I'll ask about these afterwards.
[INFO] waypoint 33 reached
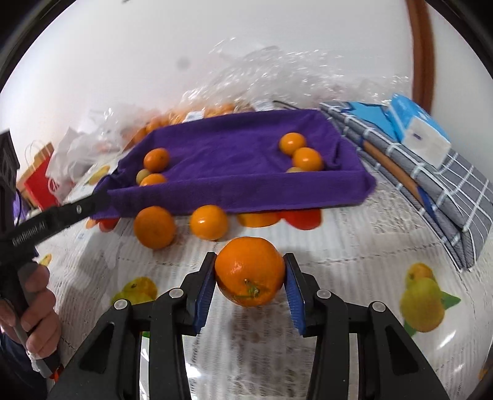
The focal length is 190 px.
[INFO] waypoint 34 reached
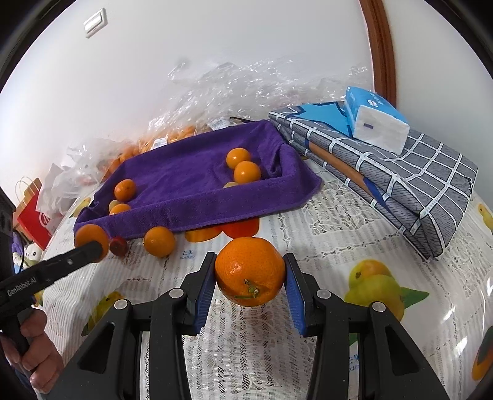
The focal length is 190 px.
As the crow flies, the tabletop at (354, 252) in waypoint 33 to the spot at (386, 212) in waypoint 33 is 3 inches.
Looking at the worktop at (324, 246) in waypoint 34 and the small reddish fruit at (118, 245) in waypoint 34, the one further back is the small reddish fruit.
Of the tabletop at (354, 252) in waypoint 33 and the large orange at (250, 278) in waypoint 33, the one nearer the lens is the large orange.
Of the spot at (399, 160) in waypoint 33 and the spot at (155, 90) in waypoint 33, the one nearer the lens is the spot at (399, 160) in waypoint 33.
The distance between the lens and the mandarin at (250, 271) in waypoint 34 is 4 inches.
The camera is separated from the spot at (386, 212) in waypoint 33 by 6 inches.
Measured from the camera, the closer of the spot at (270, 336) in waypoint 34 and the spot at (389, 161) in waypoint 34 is the spot at (270, 336) in waypoint 34.
